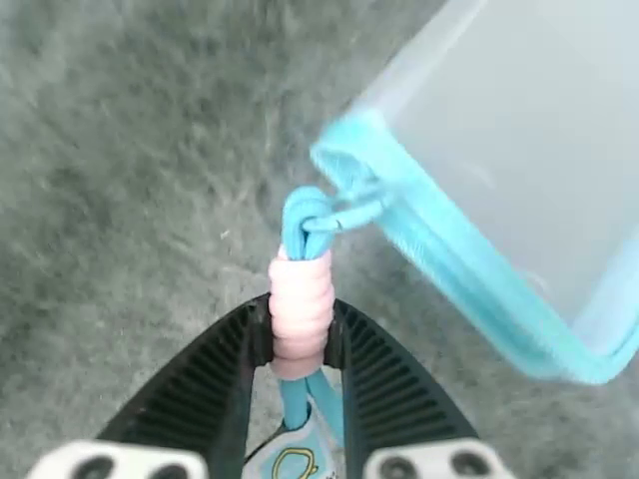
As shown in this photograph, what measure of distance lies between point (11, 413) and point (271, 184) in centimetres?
14.2

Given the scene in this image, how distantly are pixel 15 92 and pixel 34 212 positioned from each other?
0.046m

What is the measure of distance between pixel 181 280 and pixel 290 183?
0.061 meters

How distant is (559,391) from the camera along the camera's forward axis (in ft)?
0.705

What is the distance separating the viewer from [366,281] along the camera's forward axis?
0.198 metres

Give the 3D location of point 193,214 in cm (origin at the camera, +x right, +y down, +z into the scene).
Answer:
(-5.6, -1.1, 18.5)

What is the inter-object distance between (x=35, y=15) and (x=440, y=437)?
0.651 ft

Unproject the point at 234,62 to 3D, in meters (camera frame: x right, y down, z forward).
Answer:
(-0.038, -0.071, 0.181)

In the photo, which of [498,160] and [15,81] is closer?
[15,81]

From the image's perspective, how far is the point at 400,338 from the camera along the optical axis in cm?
20.2

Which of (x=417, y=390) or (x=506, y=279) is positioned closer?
(x=417, y=390)

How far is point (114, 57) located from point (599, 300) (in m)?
0.234

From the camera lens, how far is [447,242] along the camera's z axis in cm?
12.9

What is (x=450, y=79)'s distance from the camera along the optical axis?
7.68 inches

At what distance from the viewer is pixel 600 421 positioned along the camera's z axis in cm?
21.9

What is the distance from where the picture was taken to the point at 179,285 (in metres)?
0.187

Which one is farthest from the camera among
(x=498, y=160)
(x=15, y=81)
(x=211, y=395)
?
(x=498, y=160)

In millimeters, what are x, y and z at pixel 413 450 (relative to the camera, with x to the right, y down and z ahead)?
(14, 36, 76)

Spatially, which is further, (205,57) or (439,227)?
(205,57)

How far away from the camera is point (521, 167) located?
203 mm

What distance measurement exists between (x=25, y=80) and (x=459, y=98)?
0.174m

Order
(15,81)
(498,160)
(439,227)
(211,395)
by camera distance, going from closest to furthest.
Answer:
(211,395), (439,227), (15,81), (498,160)

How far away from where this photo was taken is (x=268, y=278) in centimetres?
19.1
